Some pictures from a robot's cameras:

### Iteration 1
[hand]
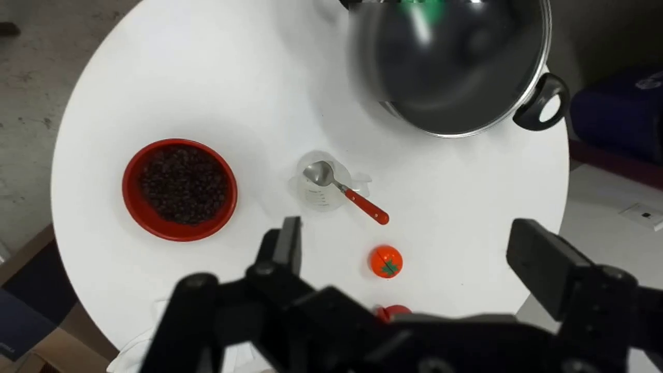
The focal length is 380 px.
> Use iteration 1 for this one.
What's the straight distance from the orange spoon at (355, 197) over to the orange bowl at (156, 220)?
Around 30.8 cm

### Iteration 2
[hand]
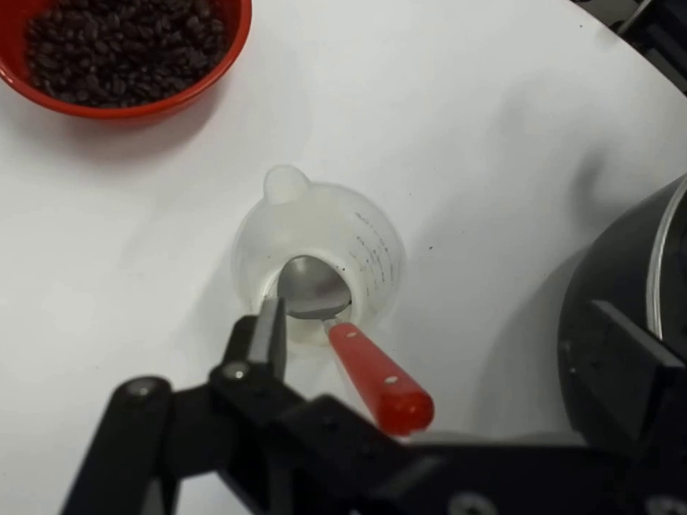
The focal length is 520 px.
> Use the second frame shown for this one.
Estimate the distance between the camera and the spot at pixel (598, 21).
Around 43.2 cm
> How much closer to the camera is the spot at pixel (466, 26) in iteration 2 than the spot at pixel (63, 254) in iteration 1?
19.6 cm
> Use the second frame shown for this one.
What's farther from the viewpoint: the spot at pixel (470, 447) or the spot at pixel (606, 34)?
The spot at pixel (606, 34)
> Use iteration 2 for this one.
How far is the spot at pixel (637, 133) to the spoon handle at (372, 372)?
Around 33.2 cm
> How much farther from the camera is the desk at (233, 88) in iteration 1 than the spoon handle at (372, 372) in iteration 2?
39.3 cm
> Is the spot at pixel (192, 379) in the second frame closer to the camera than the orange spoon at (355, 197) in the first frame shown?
Yes
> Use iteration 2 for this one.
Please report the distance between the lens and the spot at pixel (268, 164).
Around 35.6 cm
